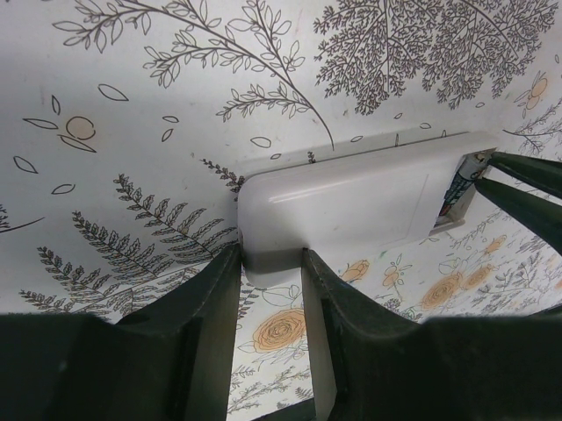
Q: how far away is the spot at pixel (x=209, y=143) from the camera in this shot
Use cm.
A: 11.9 cm.
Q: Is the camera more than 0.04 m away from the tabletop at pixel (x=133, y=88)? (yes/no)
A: Yes.
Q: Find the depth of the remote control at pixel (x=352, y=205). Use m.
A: 0.143 m.
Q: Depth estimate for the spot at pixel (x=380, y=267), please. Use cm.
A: 21.6 cm.
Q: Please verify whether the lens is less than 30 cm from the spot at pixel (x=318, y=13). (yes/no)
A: Yes.
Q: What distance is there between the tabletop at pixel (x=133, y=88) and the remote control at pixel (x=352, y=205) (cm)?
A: 9.1 cm.
